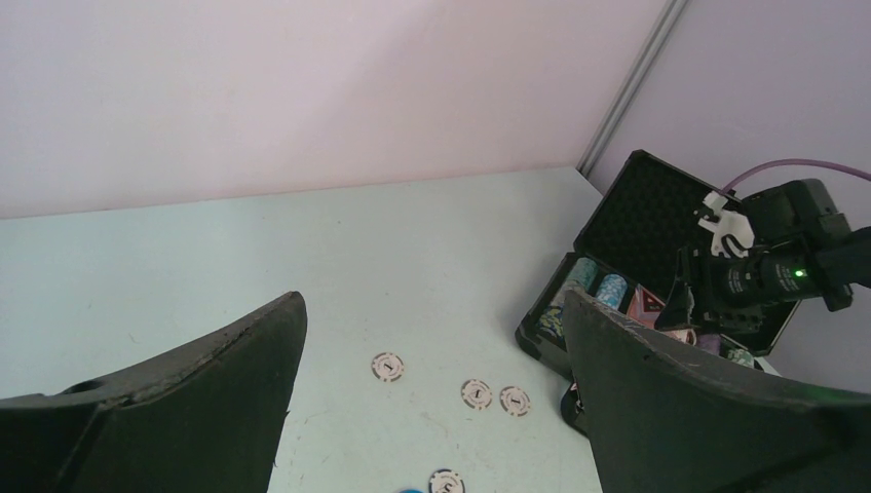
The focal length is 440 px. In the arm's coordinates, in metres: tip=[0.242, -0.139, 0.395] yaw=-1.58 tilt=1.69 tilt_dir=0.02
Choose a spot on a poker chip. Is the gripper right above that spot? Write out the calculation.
Poker chip: pixel (388, 367)
Where the gripper would land: below the picture
Offset right in the picture ≈ 0.028 m
Offset up in the picture ≈ 0.208 m
Picture right, in the arm's axes = (cos(yaw), sin(yaw)) = (cos(-1.58), sin(-1.58)) = (-0.009, -1.000)
Picture up, in the arm's axes = (-sin(yaw), cos(yaw)) = (1.000, -0.009)
Move = offset right × picture right + offset up × picture up = 0.028 × (-0.009, -1.000) + 0.208 × (1.000, -0.009) = (0.208, -0.030) m
Target = tip + move = (0.242, -0.139) + (0.208, -0.030) = (0.450, -0.169) m
Distance to move = √(0.208² + (-0.030)²) = 0.210 m
Lined up (within 0.02 m)? 0.210 ≥ 0.02, so no
